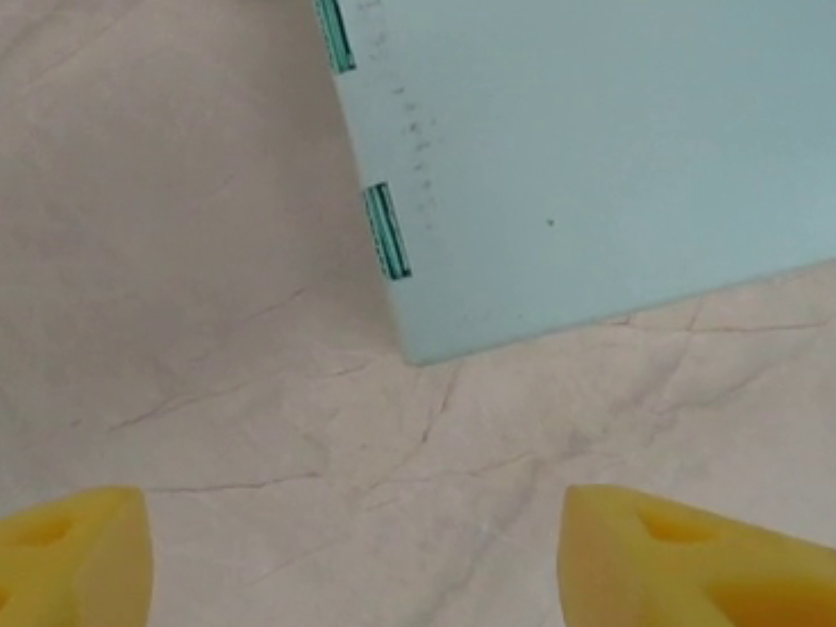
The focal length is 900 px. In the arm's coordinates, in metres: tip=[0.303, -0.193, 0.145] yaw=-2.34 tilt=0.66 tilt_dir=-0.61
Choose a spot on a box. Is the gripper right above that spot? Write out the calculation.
Box: at (700, 35)
Where the gripper would land: (414, 441)
Offset right in the image ≈ 0.061 m
Offset up in the image ≈ 0.082 m
Image right, in the arm's axes = (cos(yaw), sin(yaw)) = (cos(-2.34), sin(-2.34)) = (-0.696, -0.718)
Image up, in the arm's axes = (-sin(yaw), cos(yaw)) = (0.718, -0.696)
Move = offset right × image right + offset up × image up = 0.061 × (-0.696, -0.718) + 0.082 × (0.718, -0.696) = (0.016, -0.101) m
New position = tip + move = (0.303, -0.193) + (0.016, -0.101) = (0.319, -0.294) m
Length of the move = √(0.016² + (-0.101)²) = 0.102 m
Lined up (within 0.02 m)? 0.102 ≥ 0.02, so no
